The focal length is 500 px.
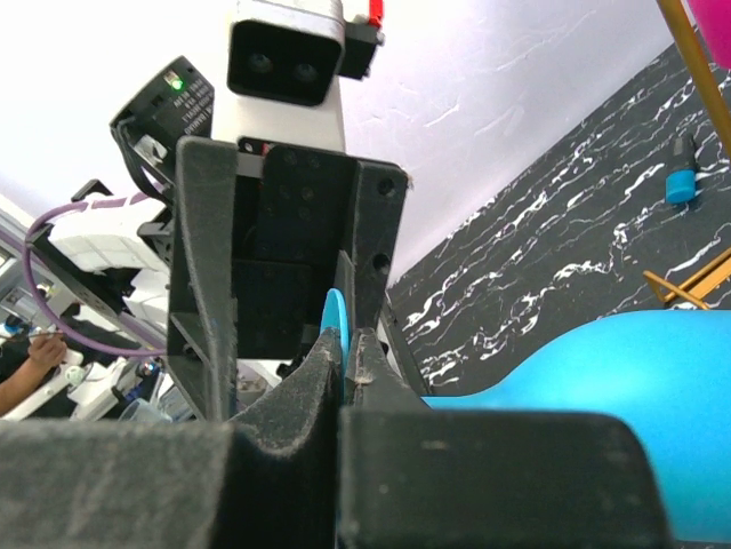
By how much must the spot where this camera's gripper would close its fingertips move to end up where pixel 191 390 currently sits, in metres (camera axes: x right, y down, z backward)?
(-0.064, 0.027, -0.048)

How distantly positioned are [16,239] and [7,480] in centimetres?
81.3

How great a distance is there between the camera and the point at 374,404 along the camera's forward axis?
0.084 meters

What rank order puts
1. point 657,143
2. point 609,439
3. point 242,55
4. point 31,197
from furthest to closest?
point 31,197
point 657,143
point 242,55
point 609,439

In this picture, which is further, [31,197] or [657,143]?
[31,197]

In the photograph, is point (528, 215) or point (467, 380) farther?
point (528, 215)

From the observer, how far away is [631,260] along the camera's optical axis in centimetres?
49.6

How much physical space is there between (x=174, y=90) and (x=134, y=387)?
1118mm

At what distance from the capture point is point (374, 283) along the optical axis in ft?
0.665

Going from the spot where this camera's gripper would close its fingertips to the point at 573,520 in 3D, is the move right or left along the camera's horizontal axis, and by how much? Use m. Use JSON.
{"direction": "right", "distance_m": 0.018}

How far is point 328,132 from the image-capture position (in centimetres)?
21.9

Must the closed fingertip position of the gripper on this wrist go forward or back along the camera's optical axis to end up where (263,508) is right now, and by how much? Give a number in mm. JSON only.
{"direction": "back", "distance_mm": 104}

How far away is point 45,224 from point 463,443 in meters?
0.544

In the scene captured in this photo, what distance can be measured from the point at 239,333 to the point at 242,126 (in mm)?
92

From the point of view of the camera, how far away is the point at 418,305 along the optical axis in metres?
0.706

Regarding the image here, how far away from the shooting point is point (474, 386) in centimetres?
52.7

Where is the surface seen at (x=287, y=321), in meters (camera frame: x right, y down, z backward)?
(-0.036, 0.022, -0.232)

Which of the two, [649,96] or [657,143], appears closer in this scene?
[657,143]

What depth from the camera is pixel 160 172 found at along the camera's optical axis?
0.275 m

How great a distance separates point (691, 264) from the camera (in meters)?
0.444

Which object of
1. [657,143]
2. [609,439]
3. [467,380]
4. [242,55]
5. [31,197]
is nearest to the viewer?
[609,439]

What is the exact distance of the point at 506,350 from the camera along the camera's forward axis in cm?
53.0

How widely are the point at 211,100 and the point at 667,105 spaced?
1.976 ft

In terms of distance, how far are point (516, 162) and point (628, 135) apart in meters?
0.171

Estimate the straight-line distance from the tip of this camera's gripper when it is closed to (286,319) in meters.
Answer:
0.088

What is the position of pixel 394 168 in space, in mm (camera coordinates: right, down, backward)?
(13, -45, -212)

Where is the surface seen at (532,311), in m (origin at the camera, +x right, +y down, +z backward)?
(0.185, 0.041, -0.542)
